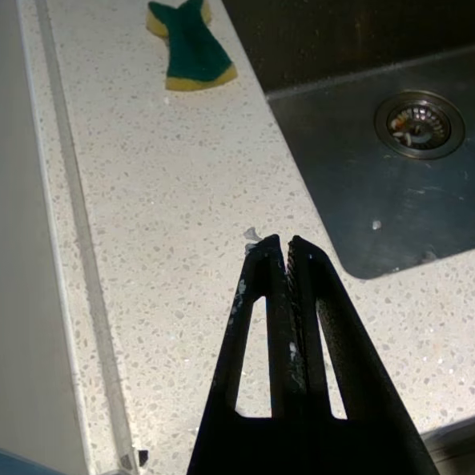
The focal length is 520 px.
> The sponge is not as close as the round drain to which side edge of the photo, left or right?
right
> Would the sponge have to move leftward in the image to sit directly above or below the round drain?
no
